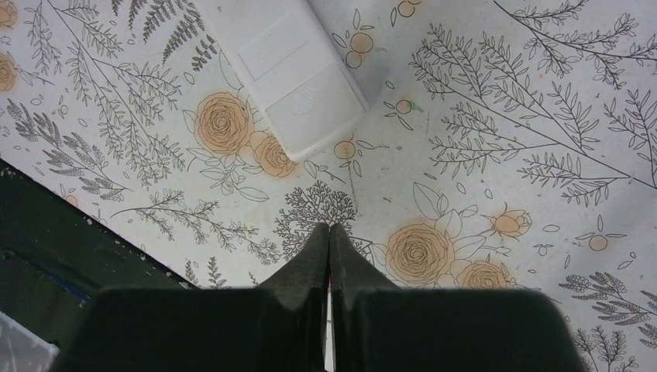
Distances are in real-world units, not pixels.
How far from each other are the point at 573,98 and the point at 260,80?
0.548 feet

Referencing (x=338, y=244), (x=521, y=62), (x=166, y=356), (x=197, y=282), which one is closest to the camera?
(x=166, y=356)

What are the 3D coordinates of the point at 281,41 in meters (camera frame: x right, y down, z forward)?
(-0.027, -0.079, 0.179)

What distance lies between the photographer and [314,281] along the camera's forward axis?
8.4 centimetres

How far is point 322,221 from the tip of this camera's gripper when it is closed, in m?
0.064

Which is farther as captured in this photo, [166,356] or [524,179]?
[524,179]

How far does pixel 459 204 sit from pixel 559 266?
6.8cm

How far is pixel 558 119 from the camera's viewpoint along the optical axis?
0.177 metres

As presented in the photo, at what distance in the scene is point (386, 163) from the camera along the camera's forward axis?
0.652 ft

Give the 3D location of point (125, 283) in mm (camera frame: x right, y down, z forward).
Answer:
(-156, 71, 252)

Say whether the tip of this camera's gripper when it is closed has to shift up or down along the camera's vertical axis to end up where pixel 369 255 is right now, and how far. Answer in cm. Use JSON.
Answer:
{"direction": "down", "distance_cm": 2.3}

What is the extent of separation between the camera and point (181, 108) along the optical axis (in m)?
0.217

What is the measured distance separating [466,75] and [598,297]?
0.148 metres

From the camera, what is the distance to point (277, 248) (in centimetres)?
22.3

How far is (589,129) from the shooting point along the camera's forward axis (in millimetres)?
175

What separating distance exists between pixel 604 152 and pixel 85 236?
1.128ft

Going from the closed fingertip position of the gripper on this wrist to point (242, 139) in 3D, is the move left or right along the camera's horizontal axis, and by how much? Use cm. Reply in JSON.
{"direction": "left", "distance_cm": 5.6}

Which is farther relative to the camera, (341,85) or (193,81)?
(193,81)

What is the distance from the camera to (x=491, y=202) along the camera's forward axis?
192 millimetres

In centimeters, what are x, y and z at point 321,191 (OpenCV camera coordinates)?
(-0.7, 0.1, 21.0)

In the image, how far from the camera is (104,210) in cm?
24.3

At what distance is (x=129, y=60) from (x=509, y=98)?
0.234 metres

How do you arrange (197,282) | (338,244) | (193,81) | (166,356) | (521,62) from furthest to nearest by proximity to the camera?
(197,282)
(193,81)
(521,62)
(338,244)
(166,356)

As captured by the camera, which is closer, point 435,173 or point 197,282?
point 435,173

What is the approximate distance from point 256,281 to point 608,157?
0.727 ft

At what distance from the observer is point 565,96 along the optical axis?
0.174 metres

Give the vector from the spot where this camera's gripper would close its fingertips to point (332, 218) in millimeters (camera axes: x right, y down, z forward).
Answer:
(1, 0, 62)
